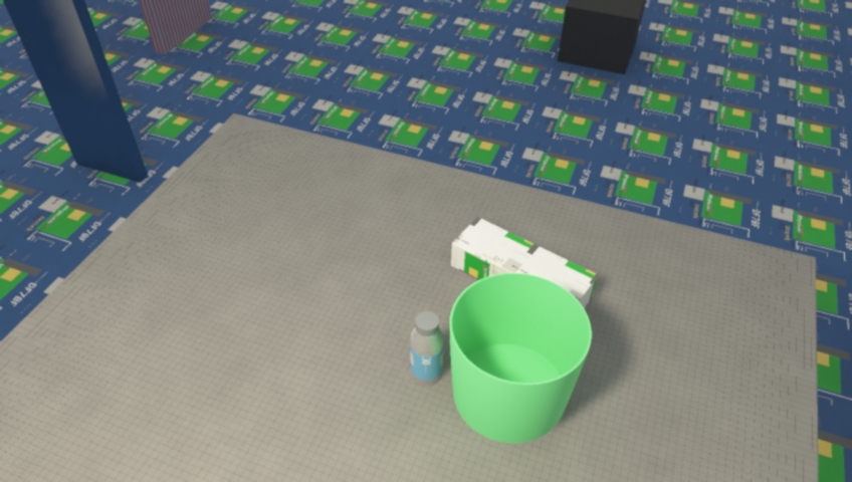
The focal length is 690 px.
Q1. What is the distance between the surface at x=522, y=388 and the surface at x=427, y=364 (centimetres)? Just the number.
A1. 16

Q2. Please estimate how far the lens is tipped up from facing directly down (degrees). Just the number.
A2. 45

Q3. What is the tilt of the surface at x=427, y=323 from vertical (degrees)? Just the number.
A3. 89

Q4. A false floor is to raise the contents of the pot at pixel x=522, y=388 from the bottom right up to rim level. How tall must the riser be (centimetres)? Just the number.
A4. 14

